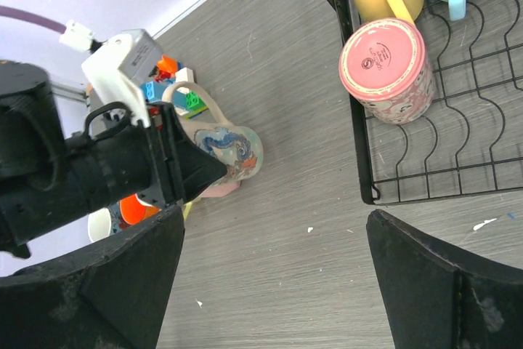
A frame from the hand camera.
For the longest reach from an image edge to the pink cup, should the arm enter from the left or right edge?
left
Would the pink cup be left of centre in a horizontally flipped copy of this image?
yes
